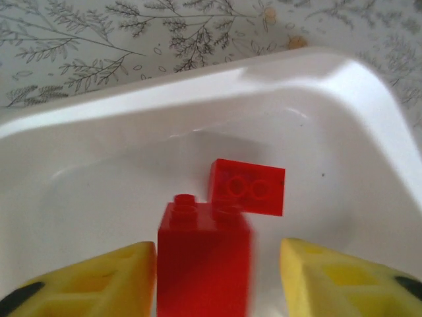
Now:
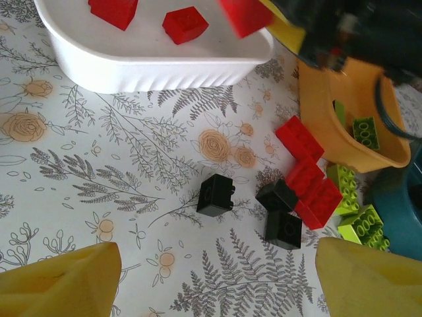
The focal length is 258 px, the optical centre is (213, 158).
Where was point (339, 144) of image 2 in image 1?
out of view
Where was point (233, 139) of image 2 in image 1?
out of view
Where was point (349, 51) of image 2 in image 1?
moved
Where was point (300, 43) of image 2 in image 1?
out of view
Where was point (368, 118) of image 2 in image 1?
out of view
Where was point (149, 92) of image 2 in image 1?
out of view
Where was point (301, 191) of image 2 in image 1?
out of view
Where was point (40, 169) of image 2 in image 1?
out of view
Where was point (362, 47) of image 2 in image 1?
moved
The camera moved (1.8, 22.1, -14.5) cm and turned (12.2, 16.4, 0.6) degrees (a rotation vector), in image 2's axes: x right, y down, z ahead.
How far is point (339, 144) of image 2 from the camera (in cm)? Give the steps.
Match in image 1: out of view, so can't triangulate
Depth by eye: about 32.2 cm
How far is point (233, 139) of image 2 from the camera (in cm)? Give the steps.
Match in image 1: out of view, so can't triangulate
Depth by eye: about 30.6 cm
